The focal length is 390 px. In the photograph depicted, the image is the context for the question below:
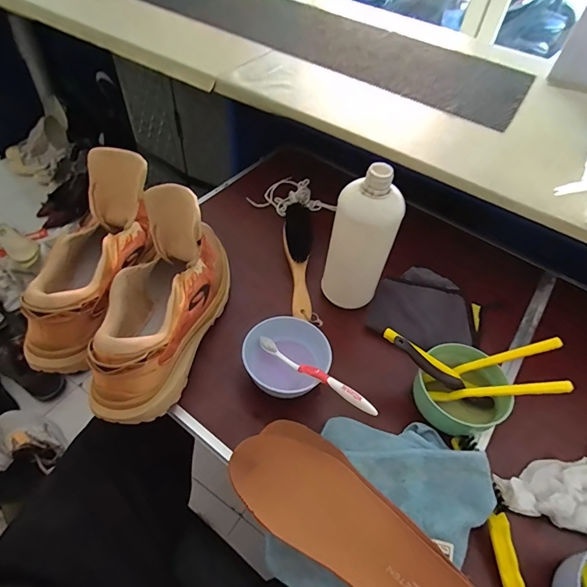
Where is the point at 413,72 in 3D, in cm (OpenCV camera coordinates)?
(24.7, -45.6, 80.1)

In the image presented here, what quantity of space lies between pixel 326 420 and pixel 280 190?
46.3 cm

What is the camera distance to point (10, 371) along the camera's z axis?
3.624 feet

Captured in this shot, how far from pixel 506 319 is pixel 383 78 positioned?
0.51m

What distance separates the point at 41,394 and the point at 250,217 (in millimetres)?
784

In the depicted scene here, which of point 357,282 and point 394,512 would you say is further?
point 357,282

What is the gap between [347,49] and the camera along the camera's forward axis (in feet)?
2.70

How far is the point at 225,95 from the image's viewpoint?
744 millimetres

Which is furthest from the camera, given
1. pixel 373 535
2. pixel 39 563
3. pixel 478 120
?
pixel 478 120

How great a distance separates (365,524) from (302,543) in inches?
2.62

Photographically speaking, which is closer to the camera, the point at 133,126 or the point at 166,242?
the point at 166,242

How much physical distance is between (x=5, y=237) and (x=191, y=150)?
71.8cm

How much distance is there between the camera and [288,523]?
0.40 metres

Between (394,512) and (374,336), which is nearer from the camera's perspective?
(394,512)

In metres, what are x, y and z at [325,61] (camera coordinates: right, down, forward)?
(0.064, -0.470, 0.789)

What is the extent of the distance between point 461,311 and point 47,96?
1.69 m

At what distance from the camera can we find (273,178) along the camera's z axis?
2.549 feet

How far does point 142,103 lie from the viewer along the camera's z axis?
107.0 centimetres

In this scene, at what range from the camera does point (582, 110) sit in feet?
2.42

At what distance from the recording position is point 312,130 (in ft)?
2.35

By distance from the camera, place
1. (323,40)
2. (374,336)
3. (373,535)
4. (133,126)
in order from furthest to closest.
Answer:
(133,126) > (323,40) > (374,336) > (373,535)

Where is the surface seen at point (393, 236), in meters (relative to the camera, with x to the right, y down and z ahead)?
(0.133, -0.076, 0.517)

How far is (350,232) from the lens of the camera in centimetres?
52.1
